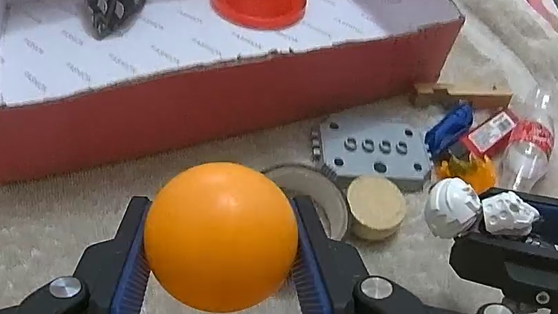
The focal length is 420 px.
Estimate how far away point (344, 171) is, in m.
0.200
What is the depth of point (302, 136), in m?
0.222
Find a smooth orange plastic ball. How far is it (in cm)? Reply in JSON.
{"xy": [220, 236], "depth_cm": 9.1}
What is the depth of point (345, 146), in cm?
21.0
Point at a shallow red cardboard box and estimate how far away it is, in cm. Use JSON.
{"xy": [210, 111], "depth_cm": 20.0}
